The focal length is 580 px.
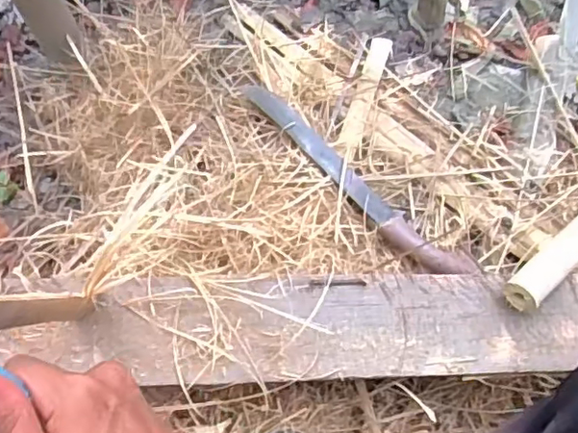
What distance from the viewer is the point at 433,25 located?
94.8 cm

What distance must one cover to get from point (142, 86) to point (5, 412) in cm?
55.7

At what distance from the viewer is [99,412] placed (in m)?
0.268

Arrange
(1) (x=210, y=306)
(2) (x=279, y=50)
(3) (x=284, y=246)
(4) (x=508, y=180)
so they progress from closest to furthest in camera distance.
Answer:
(1) (x=210, y=306) < (3) (x=284, y=246) < (4) (x=508, y=180) < (2) (x=279, y=50)

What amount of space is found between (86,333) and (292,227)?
0.910ft

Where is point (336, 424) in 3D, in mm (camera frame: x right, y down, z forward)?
(54, 240, 672)

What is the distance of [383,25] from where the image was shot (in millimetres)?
972

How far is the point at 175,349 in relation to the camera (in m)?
0.585

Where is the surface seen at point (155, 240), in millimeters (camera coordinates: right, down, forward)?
(-159, 28, 691)

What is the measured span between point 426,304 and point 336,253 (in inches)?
6.42

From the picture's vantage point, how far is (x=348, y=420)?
26.50 inches

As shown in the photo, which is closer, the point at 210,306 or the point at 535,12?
the point at 210,306

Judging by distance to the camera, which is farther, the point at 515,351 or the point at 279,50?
the point at 279,50

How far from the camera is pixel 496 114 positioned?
87.0 cm

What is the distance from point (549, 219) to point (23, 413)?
688 millimetres

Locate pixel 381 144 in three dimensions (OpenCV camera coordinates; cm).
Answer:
(13.3, -10.3, 83.7)

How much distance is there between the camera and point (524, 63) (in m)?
0.904

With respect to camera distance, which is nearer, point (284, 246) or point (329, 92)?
point (284, 246)

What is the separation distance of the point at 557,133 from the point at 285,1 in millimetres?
487

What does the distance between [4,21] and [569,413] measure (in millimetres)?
967

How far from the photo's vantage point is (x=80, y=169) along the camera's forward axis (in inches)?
31.88

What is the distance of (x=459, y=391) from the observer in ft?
2.207

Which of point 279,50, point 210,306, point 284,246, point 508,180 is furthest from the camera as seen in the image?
point 279,50
